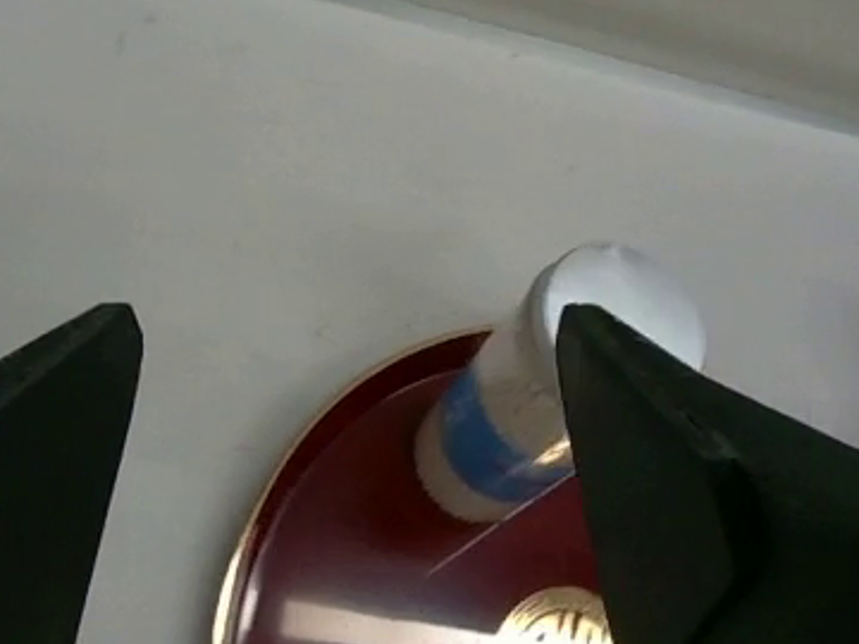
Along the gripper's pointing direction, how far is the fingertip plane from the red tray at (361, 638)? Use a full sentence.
The approach depth from the fingertips to the red tray is about 1 inch.
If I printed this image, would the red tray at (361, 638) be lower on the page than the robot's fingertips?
Yes.
